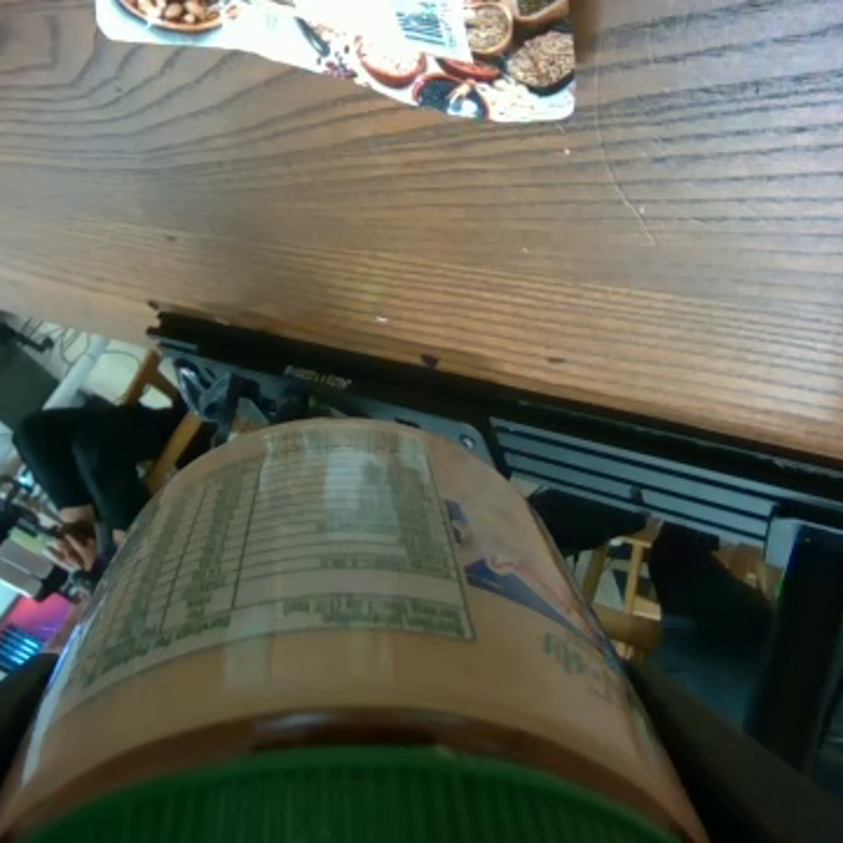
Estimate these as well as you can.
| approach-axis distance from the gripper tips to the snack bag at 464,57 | 6in. |
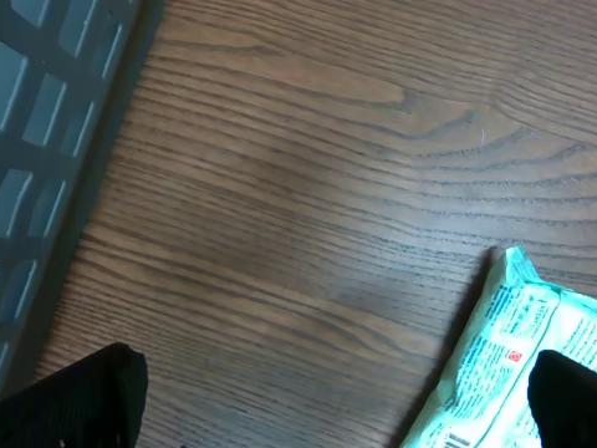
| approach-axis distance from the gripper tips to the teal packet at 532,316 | 3in. |
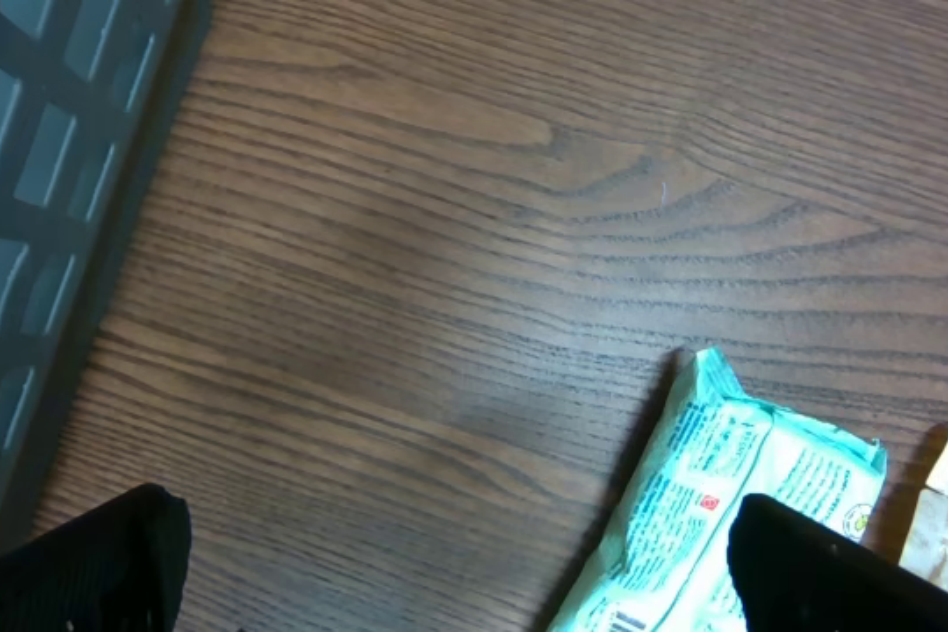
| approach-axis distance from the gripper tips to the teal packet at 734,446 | 3in. |
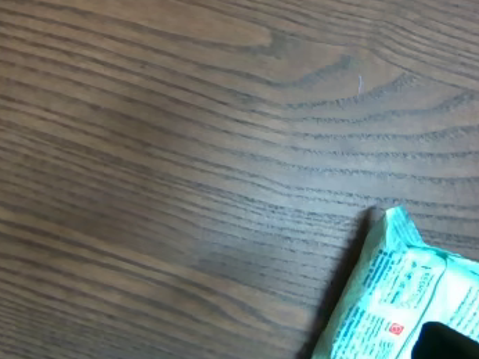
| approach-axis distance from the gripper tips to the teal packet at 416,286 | 3in. |
